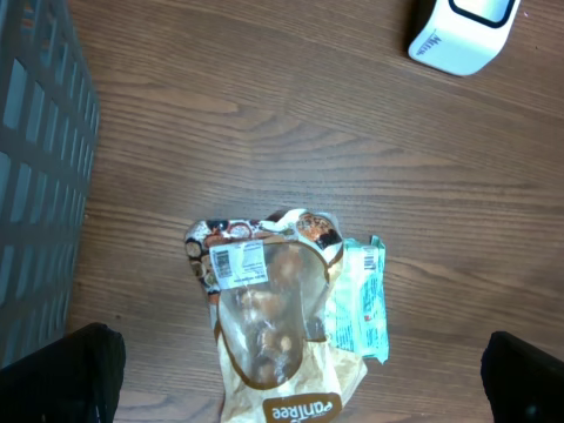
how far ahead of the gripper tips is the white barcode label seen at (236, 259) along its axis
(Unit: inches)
8.5
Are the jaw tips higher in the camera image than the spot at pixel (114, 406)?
yes
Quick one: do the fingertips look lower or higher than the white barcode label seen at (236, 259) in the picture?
lower
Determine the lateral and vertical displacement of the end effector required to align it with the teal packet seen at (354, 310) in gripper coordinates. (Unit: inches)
right by 2.1, then down by 7.0
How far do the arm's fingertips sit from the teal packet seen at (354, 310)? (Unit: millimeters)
290
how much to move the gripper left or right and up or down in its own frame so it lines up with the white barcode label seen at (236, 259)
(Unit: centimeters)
left by 5.7, then down by 11.5
